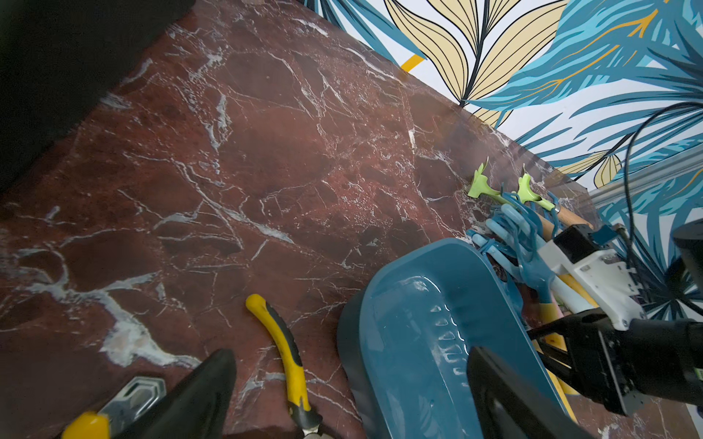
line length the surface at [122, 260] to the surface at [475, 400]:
8.5 inches
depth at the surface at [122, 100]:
8.0 inches
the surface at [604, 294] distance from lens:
9.2 inches
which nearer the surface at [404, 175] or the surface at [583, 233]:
the surface at [583, 233]
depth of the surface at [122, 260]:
6.5 inches
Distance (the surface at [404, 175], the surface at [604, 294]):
9.2 inches
